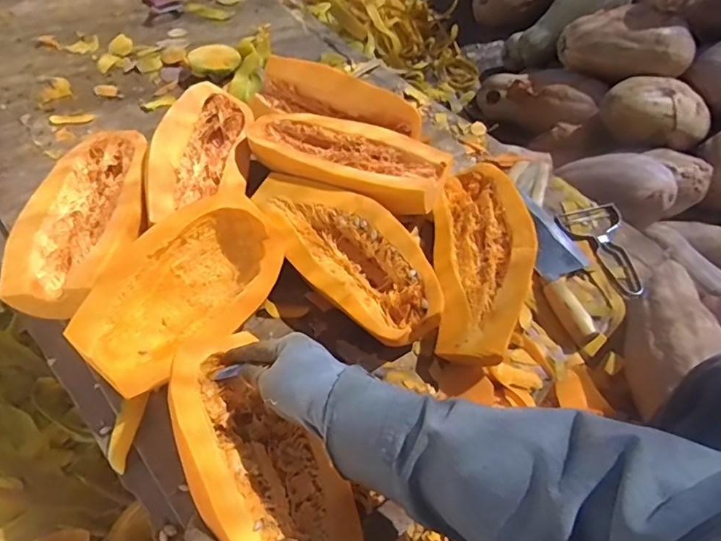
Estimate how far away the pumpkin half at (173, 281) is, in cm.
55.3
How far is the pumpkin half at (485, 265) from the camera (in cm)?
63.5
